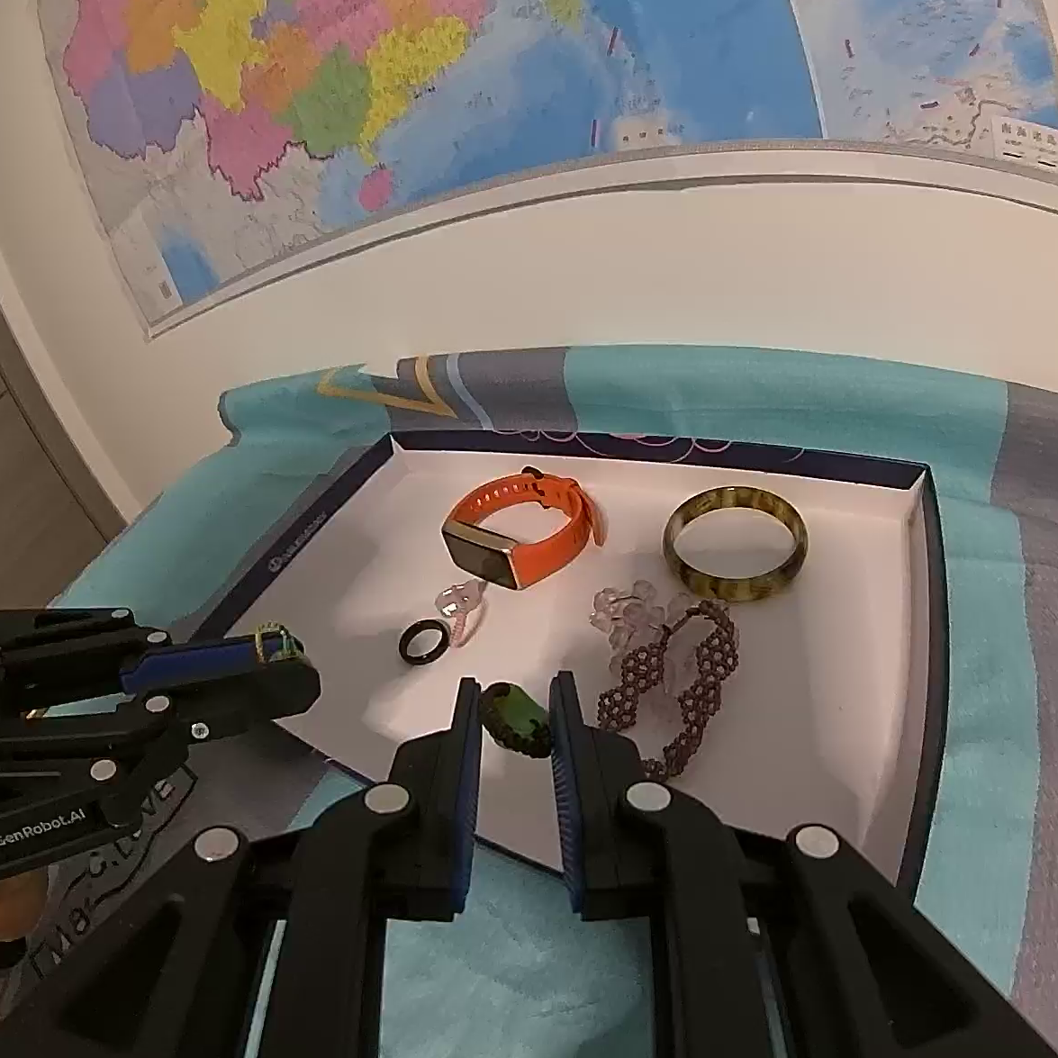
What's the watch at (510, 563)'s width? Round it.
~7 cm

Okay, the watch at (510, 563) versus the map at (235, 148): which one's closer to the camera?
the watch

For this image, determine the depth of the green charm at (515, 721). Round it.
~12 cm

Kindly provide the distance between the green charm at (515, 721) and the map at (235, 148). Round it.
~48 cm

